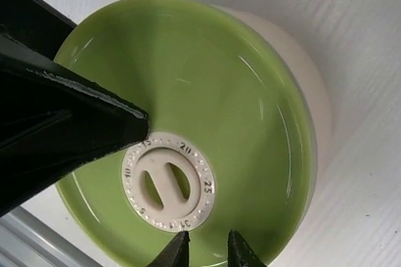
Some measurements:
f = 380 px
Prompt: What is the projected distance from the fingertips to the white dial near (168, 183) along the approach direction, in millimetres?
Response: 18 millimetres

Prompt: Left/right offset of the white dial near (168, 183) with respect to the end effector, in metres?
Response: left by 0.015 metres

